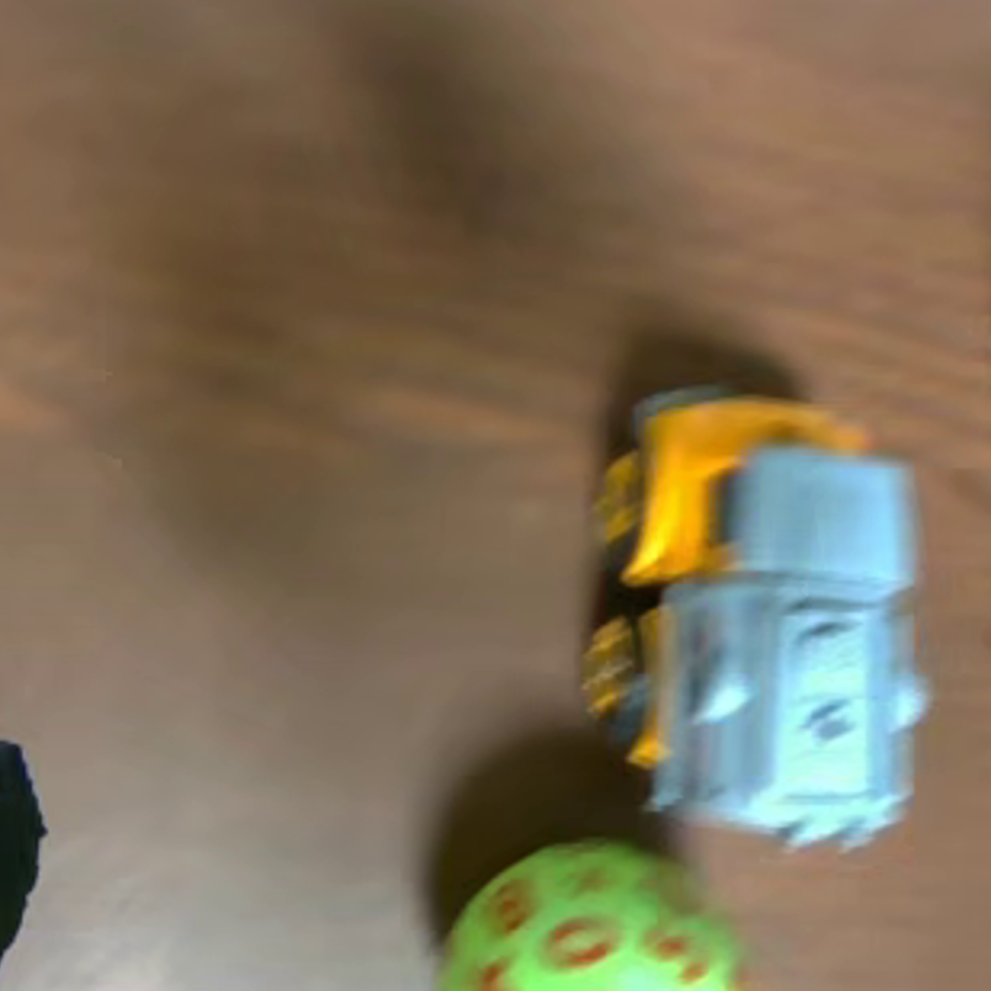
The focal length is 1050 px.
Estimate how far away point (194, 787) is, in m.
0.246
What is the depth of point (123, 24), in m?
0.275
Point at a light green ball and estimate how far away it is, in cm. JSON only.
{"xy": [585, 931], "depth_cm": 20.5}
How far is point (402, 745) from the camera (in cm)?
25.8
